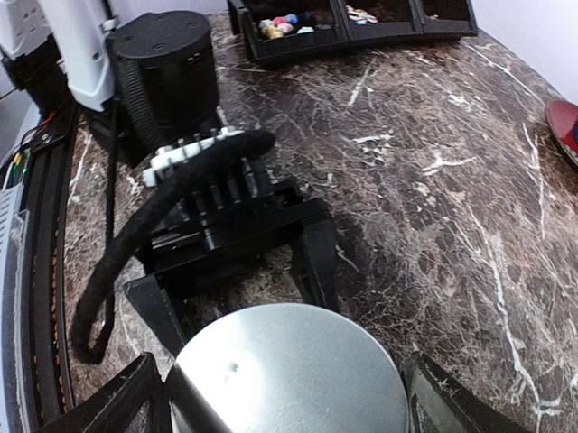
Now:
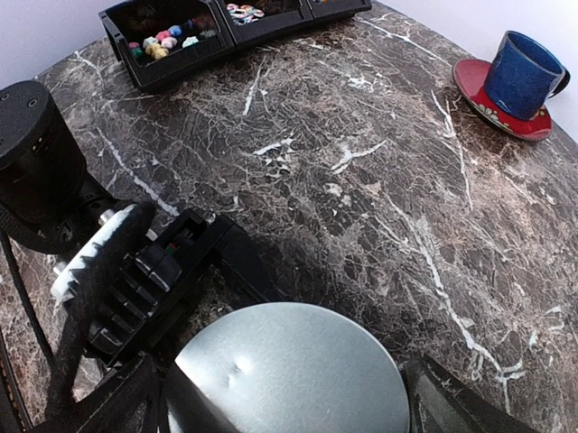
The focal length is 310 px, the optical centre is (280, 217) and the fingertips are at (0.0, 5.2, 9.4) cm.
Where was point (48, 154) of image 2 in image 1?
[188, 77]
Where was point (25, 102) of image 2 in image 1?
[186, 23]
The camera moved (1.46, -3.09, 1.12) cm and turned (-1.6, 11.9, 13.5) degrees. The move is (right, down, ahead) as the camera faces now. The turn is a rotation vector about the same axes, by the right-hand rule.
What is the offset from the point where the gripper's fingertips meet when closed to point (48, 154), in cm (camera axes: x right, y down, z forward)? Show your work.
Match in image 1: (188, 77)
Lens distortion: significant, but it mostly cancels in the depth
Corrected for the turn = (188, 77) rotated by (1.6, -11.9, -13.5) degrees = (75, 88)
Disparity in y = 88 - 154 = -66 px
Pixels from centre = 88 - 217 = -129 px
Depth = (focal length · move down - pixels from centre · move ahead) / disparity = (310 · (-3.09) - (-129) · 1.12) / (-66) = (-957.9 - (-144.48)) / (-66) = -813.42 / (-66) = 12.3 cm
Right of the camera ≈ -11.6 cm
Down from the camera ≈ -3.1 cm
Offset = (right, down, depth) - fingertips = (-11.6, -3.1, 12.3) - (0.0, 5.2, 9.4) = (-11.6, -8.3, 2.9) cm
Between the fingers? no
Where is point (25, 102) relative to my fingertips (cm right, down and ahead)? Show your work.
Match in image 1: (186, 23)
Lens distortion: significant, but it mostly cancels in the depth
Corrected for the turn = (186, 23) rotated by (1.6, -11.9, -13.5) degrees = (56, 28)
Disparity in y = 28 - 102 = -74 px
Pixels from centre = 28 - 217 = -189 px
Depth = (focal length · move down - pixels from centre · move ahead) / disparity = (310 · (-3.09) - (-189) · 1.12) / (-74) = (-957.9 - (-211.68)) / (-74) = -746.22 / (-74) = 10.1 cm
Right of the camera ≈ -11.6 cm
Down from the camera ≈ -5.2 cm
Offset = (right, down, depth) - fingertips = (-11.6, -5.2, 10.1) - (0.0, 5.2, 9.4) = (-11.6, -10.4, 0.7) cm
Between the fingers? no
